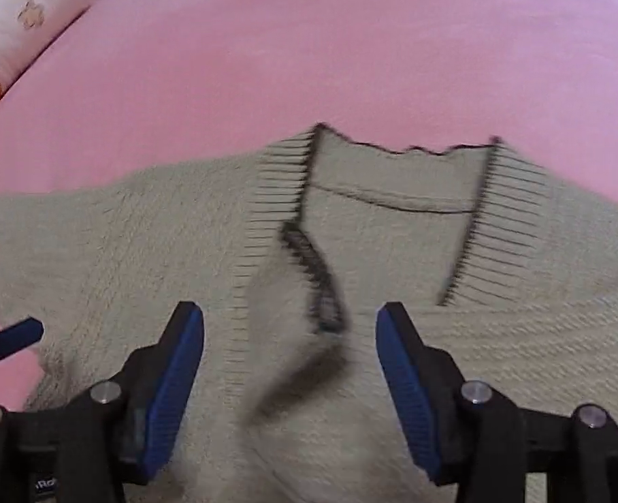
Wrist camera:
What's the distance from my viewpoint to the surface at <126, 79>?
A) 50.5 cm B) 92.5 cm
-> A)
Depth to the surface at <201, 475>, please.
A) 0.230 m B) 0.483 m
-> A)
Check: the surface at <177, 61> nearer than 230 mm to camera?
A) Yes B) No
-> B)
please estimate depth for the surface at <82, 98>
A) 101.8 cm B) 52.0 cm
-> B)
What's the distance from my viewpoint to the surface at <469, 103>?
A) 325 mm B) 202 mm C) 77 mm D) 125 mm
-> A)
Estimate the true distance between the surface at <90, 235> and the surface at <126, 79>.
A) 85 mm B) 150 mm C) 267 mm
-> C)
